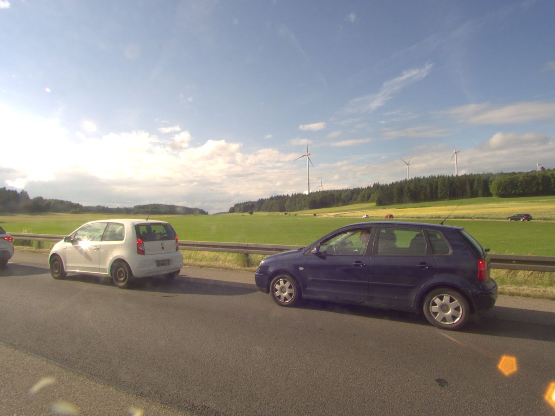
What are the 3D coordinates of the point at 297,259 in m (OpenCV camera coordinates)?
(0.32, 0.83, 5.75)

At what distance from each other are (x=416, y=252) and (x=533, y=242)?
37.3m

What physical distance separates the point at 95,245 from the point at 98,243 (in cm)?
8

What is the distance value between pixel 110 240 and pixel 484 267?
7118mm

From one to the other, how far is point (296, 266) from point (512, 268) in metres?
4.86

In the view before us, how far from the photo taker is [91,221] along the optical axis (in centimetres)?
795

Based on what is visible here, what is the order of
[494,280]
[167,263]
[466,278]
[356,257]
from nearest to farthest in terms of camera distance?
[466,278]
[494,280]
[356,257]
[167,263]

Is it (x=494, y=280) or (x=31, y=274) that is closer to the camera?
(x=494, y=280)

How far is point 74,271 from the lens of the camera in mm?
7895

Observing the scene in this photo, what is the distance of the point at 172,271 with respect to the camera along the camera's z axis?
8.07 m

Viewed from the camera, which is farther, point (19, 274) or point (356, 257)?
point (19, 274)

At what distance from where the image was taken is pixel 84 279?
26.5 feet

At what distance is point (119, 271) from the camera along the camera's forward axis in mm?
7192

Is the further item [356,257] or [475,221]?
[475,221]

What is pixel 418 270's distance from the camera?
15.9 feet

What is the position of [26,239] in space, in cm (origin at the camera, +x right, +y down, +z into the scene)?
(-1400, 170, 1823)

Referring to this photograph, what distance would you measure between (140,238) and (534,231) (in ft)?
197

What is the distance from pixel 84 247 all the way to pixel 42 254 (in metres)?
7.68

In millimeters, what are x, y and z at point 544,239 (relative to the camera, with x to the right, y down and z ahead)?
(28632, 3241, 38233)

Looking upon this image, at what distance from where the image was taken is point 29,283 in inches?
297

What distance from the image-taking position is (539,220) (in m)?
75.6

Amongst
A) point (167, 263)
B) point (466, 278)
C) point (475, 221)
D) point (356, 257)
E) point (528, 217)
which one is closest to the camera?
point (466, 278)

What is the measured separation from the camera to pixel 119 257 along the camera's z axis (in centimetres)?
716
